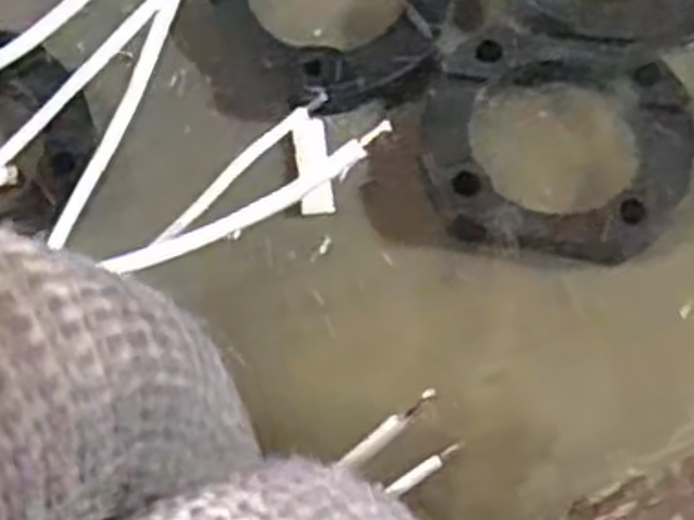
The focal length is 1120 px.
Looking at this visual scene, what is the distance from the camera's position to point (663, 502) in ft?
0.39

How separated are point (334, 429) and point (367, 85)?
76 mm

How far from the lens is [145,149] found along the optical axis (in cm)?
25.5

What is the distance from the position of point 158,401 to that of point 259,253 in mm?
156

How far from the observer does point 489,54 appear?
0.818 feet

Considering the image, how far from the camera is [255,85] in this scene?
0.26m

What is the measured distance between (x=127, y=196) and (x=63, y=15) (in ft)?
0.16

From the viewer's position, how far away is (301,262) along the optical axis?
0.799 feet

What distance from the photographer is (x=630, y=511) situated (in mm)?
121

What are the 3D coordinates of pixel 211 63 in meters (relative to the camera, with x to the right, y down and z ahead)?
(-0.032, -0.047, 0.262)

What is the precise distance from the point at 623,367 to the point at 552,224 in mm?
32

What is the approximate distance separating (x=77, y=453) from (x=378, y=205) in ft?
0.59

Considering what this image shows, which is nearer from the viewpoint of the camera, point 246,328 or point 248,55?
point 246,328

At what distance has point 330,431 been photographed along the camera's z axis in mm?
229

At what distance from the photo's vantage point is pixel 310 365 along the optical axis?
0.23m

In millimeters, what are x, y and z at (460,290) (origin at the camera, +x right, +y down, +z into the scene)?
(24, 6, 240)

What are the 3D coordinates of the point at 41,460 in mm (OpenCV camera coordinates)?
(-19, 12, 68)

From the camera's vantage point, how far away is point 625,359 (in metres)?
0.23
